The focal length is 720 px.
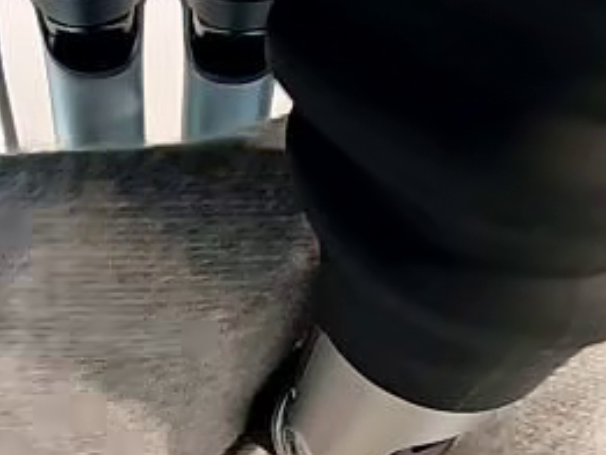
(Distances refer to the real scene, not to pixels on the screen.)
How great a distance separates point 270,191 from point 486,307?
0.03 metres

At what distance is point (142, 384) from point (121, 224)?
18 millimetres

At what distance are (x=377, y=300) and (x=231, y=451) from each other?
0.129 ft

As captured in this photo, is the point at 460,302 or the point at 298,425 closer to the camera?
the point at 460,302

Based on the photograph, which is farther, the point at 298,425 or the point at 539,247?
the point at 298,425

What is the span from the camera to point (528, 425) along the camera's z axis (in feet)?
0.35

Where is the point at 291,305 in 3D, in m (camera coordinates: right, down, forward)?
(-0.001, 0.008, 0.079)

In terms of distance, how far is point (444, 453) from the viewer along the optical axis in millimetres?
97

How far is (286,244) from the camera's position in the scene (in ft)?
0.26

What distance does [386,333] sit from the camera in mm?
68

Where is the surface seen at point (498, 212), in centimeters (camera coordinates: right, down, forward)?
(1.3, -0.1, 5.5)

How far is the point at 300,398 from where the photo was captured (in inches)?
3.27

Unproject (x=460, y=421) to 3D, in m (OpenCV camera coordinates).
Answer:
(0.016, 0.020, 0.075)

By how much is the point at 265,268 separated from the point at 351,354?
0.52 inches

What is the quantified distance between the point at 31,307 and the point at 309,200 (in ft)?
0.10

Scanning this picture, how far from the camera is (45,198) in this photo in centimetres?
7.5

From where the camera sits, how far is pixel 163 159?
0.08 metres

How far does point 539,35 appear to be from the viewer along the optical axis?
2.02 inches

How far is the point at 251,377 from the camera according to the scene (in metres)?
0.08
